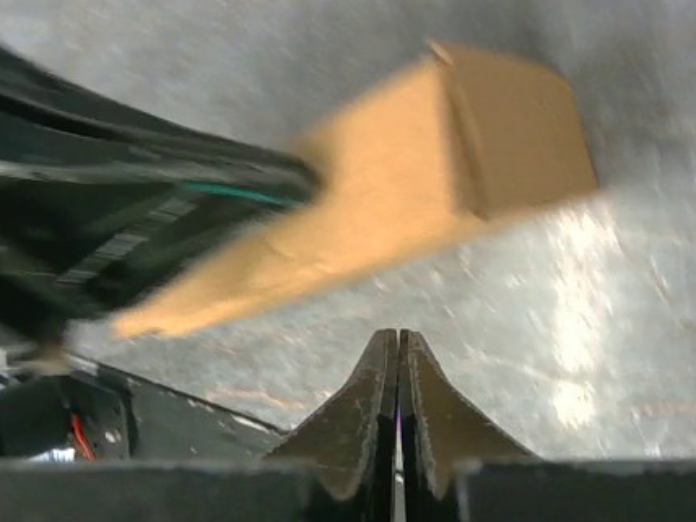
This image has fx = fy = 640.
How far does the spot at x=665, y=392 lie from the point of view of this shot?
1. 3.5 inches
2. 5.7 inches
3. 9.5 inches
4. 15.6 inches
Answer: 3.
Which of the spot at x=400, y=5 or the spot at x=249, y=44 is the shorter distance from the camera?
1. the spot at x=249, y=44
2. the spot at x=400, y=5
Answer: 2.
need distance the spot at x=189, y=249 to the spot at x=249, y=44
1. 3.3 inches
2. 7.3 inches
Answer: 2.
What is the depth value of the spot at x=106, y=244?
1. 1.8 inches
2. 0.8 inches
3. 3.7 inches
4. 7.7 inches
Answer: 4.
